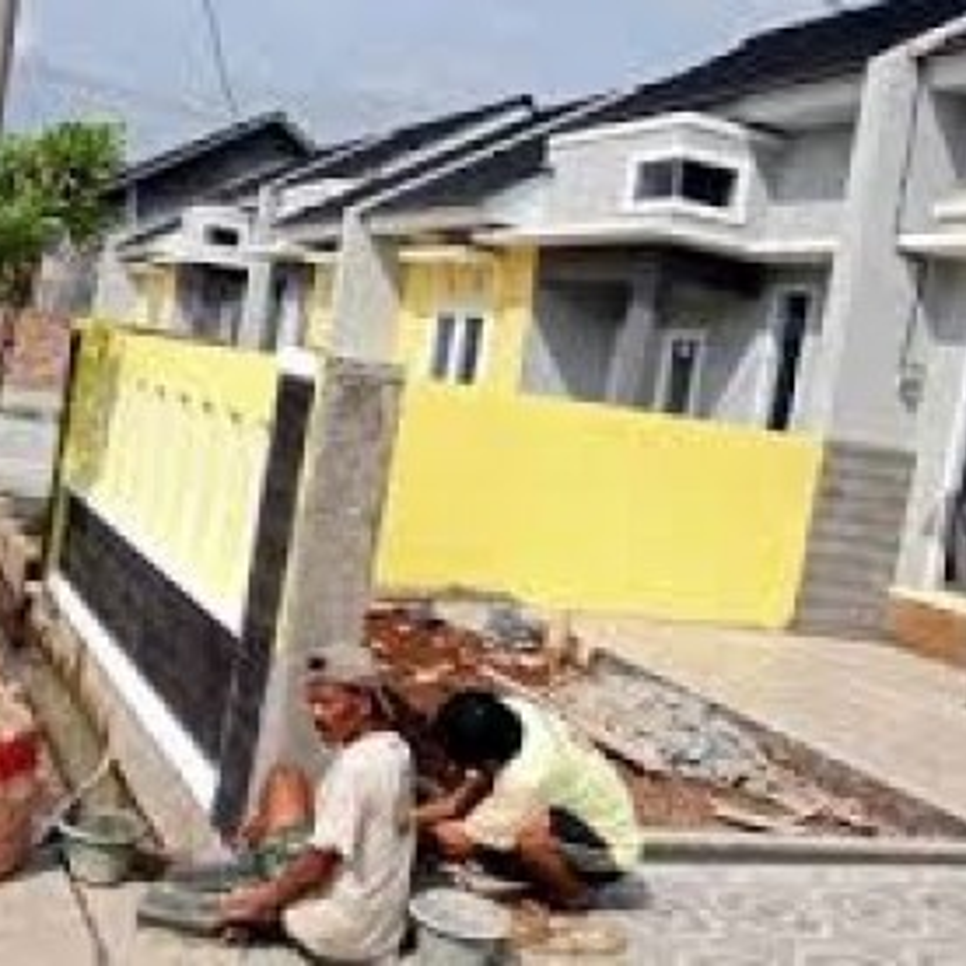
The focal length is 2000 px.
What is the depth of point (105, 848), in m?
6.730
